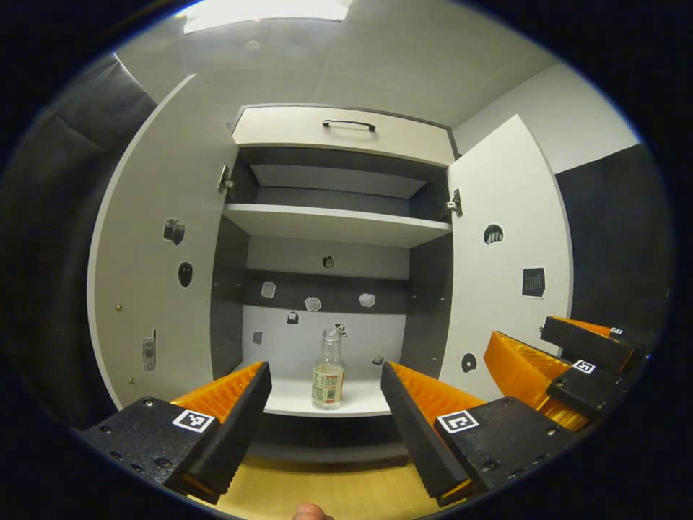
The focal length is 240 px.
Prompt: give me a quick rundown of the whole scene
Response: A cabinet stands with both doors open and a closed drawer at the top. Its upper shelf looks empty, and a clear bottle with a label sits on the lower one. Stickers are dotted over the doors and back panel, and black and orange gripper jaws reach in from the bottom of the view.

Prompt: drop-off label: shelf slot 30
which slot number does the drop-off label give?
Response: The label gives slot 30.

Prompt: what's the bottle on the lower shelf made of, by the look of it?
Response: Clear glass, it seems

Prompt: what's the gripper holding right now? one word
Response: Nothing

Prompt: how far between the surface at (394, 246) and the cabinet at (336, 223)
I need it in mm. Number only.
Response: 261

